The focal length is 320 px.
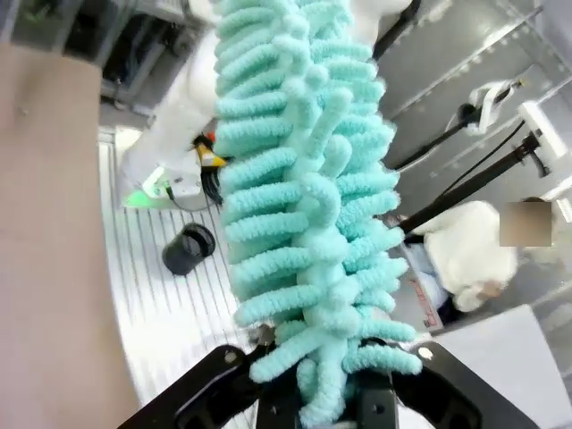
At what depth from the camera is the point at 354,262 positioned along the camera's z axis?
0.113 m

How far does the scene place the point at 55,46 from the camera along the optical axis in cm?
99.6

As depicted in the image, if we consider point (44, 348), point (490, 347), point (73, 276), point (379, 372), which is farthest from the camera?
point (490, 347)

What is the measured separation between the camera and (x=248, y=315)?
0.100 m

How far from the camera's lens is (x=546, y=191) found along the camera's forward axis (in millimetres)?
1792

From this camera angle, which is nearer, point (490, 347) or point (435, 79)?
point (490, 347)

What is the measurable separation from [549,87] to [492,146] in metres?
0.742

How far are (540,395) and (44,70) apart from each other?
131.9cm

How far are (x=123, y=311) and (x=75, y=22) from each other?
4.551 feet

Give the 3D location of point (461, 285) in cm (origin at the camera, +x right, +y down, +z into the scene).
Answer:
(80.7, 26.0, 138.4)

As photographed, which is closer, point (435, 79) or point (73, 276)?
point (73, 276)

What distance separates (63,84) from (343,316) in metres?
0.736

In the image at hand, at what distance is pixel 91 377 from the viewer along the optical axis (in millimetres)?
343

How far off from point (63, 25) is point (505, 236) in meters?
2.281

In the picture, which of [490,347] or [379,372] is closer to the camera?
[379,372]

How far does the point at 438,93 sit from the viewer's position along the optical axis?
2237 mm

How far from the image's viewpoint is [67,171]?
464mm

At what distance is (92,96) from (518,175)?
8.108 feet

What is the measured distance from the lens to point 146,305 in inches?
19.25

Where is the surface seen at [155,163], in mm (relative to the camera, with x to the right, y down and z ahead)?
(-253, -125, 548)

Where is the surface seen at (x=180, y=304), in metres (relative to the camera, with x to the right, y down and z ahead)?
(-0.199, 0.129, 0.538)

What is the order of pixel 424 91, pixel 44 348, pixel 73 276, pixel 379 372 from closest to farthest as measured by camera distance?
pixel 379 372 → pixel 44 348 → pixel 73 276 → pixel 424 91

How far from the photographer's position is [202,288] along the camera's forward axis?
1.940 ft
